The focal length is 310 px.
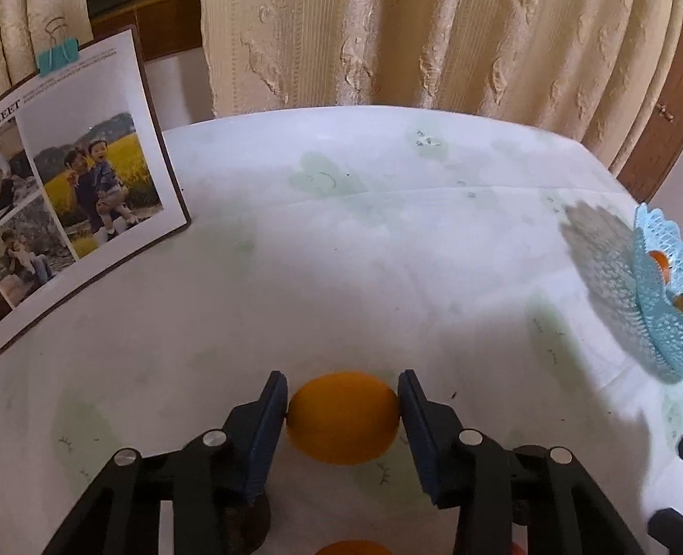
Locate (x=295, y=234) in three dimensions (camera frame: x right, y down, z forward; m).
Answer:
(-0.028, -0.027, 0.191)

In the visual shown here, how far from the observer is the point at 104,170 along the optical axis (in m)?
0.136

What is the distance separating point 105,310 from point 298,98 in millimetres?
431

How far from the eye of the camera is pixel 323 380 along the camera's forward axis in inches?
4.39

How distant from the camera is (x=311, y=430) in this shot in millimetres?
102

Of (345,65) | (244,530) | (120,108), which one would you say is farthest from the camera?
(345,65)

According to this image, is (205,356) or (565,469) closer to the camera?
(565,469)

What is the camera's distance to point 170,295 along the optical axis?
0.519 feet

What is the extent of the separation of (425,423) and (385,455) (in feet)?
0.170

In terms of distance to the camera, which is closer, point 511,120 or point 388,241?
point 388,241

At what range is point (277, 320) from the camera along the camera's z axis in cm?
15.5

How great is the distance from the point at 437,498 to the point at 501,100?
2.079 feet

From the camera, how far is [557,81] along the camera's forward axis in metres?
0.472

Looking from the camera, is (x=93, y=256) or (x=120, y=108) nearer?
(x=120, y=108)

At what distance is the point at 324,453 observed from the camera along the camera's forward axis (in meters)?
0.101

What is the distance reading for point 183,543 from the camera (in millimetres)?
37

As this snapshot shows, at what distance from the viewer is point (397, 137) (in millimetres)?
271

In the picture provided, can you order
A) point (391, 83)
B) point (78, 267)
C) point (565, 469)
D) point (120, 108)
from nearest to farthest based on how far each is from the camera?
point (565, 469), point (120, 108), point (78, 267), point (391, 83)

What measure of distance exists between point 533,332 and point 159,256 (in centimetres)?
23.6

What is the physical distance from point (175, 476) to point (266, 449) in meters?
0.029

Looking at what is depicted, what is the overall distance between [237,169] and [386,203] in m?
0.119

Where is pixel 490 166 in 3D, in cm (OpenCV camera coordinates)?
(14.4, -11.1, 26.8)

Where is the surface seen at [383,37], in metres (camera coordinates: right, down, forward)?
(0.072, -0.424, 0.427)
